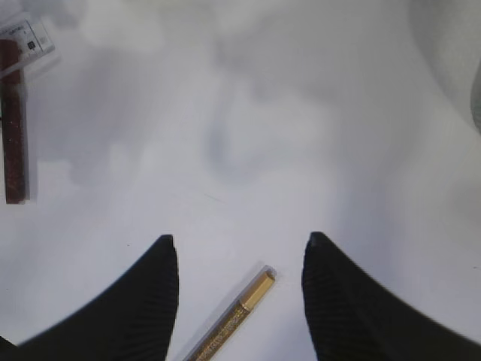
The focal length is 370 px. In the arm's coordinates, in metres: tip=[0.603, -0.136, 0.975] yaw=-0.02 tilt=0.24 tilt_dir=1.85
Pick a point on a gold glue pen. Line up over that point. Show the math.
Gold glue pen: at (234, 316)
Spot straight below the gripper: (250, 155)
Offset right in the picture ≈ -0.010 m
Offset up in the picture ≈ -0.130 m
Picture right, in the arm's axes = (cos(yaw), sin(yaw)) = (cos(-0.02), sin(-0.02)) = (1.000, -0.020)
Picture up, in the arm's axes = (-sin(yaw), cos(yaw)) = (0.020, 1.000)
Move = offset right * picture right + offset up * picture up = -0.010 * (1.000, -0.020) + (-0.130) * (0.020, 1.000) = (-0.013, -0.130) m
New position = tip + move = (0.603, -0.136) + (-0.013, -0.130) = (0.590, -0.266) m
Length of the move = sqrt((-0.013)^2 + (-0.130)^2) = 0.131 m
Lined up before moving (within 0.02 m)? 0.131 >= 0.02, so no
